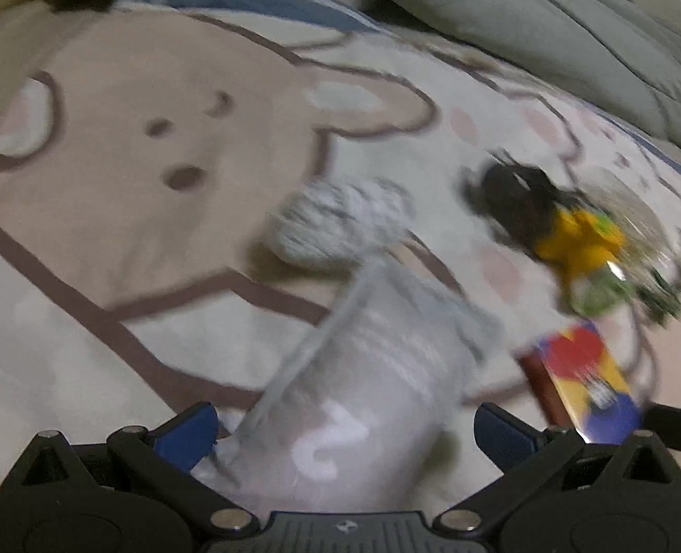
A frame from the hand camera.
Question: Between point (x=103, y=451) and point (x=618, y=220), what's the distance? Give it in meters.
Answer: 0.387 metres.

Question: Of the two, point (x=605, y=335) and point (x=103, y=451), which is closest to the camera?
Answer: Point (x=103, y=451).

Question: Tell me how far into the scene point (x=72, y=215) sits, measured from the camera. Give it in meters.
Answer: 0.171 metres.

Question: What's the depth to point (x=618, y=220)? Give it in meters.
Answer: 0.285 metres.

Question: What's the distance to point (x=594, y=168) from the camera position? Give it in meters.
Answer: 0.357 metres.

